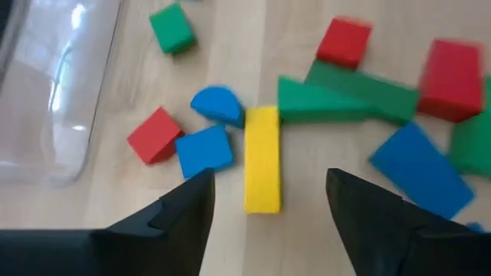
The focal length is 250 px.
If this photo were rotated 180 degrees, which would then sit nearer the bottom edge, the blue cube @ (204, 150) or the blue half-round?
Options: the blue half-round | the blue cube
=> the blue half-round
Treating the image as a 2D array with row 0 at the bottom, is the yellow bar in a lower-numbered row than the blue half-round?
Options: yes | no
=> yes
